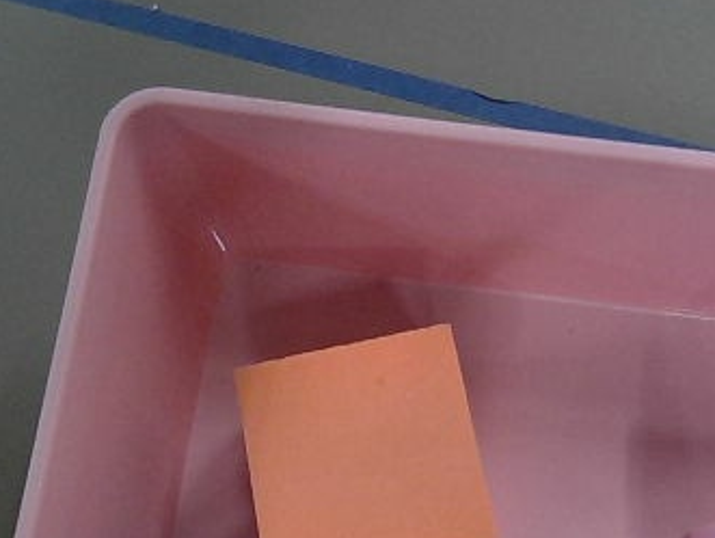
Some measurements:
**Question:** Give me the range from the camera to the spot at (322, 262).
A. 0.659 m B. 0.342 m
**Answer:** B. 0.342 m

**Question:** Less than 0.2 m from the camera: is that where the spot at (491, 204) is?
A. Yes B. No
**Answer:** B. No

